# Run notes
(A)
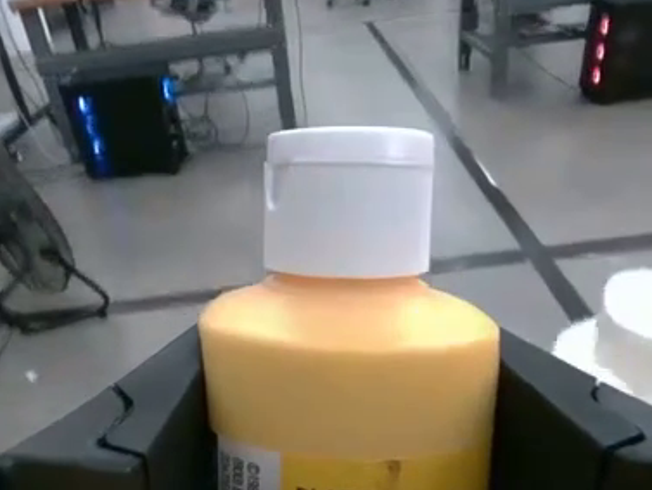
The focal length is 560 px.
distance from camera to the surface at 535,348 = 0.1 meters
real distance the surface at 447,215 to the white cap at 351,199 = 2.1 meters
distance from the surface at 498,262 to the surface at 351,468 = 1.9 meters
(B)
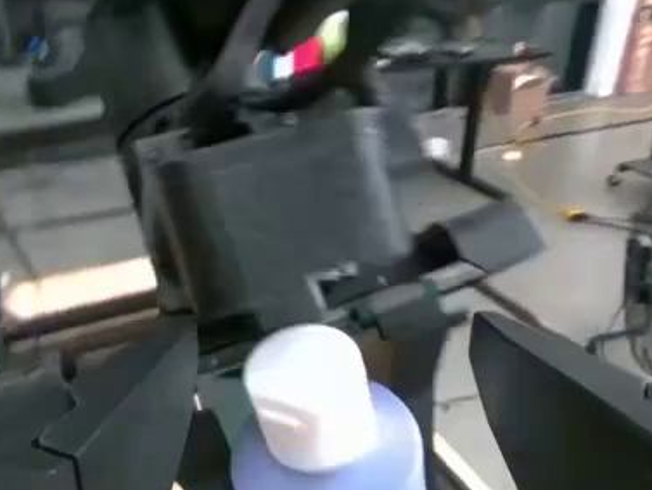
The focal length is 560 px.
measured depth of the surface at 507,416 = 0.1 meters
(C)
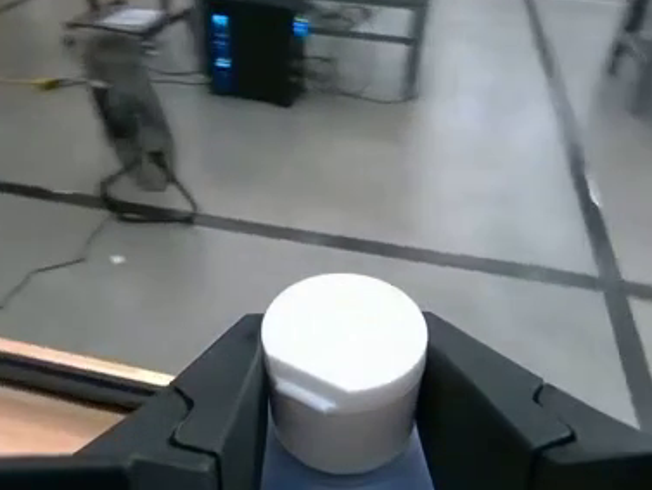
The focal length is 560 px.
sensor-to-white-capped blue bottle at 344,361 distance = 0.1 meters
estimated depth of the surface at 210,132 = 2.6 meters
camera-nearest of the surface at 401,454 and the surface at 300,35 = the surface at 401,454
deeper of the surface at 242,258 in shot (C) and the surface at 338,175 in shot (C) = the surface at 338,175 in shot (C)
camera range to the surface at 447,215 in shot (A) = 2.2 meters
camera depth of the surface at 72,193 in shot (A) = 2.6 meters
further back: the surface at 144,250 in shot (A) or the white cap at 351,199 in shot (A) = the surface at 144,250 in shot (A)
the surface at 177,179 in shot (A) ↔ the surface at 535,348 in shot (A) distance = 2.7 meters
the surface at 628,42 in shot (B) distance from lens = 4.9 meters
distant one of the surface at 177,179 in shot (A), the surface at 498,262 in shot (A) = the surface at 177,179 in shot (A)
